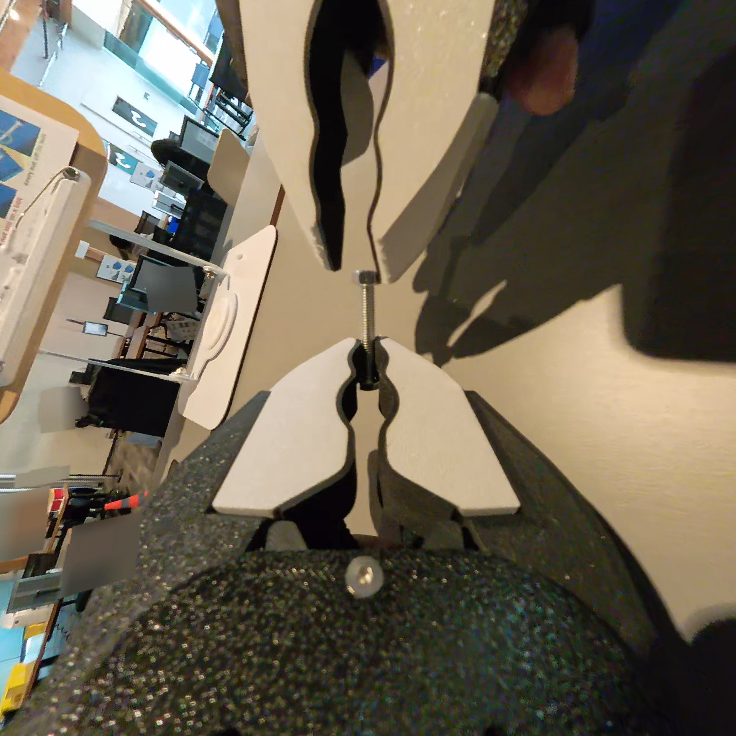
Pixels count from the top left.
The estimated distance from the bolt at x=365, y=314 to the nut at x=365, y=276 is 1.4 cm.
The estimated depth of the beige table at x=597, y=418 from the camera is 9.8 cm.
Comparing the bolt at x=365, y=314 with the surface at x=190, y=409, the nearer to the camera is the bolt at x=365, y=314.
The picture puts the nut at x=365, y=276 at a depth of 10.9 cm.
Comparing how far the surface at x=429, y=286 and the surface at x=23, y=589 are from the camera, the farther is the surface at x=23, y=589.
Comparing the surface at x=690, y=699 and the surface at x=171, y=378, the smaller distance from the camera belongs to the surface at x=690, y=699.
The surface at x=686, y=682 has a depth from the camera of 7.3 cm.
